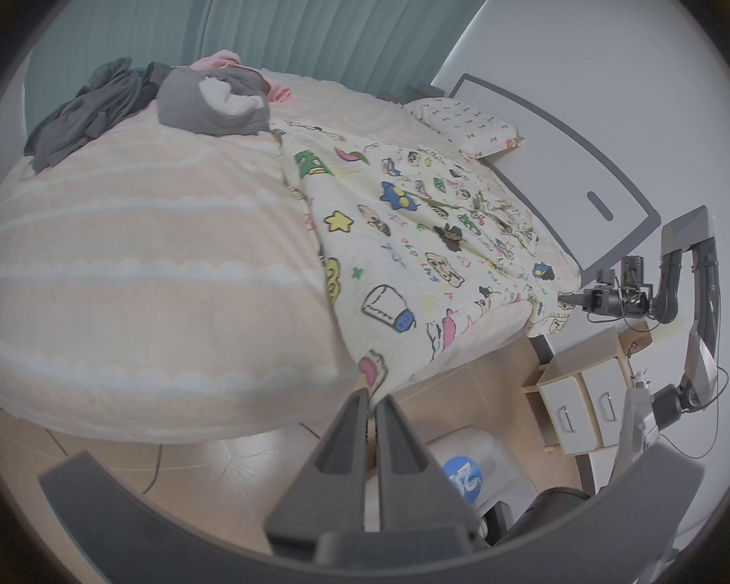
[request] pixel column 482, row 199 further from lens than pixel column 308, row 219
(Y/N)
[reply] Y
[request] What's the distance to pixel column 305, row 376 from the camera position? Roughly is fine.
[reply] 13 cm
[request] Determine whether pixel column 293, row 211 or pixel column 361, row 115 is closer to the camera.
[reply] pixel column 293, row 211
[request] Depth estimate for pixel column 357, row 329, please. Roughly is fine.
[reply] 12 cm
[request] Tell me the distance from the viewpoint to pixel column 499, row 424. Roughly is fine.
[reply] 61 cm
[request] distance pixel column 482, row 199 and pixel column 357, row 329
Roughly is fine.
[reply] 48 cm
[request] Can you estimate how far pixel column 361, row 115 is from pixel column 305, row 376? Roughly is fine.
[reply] 68 cm
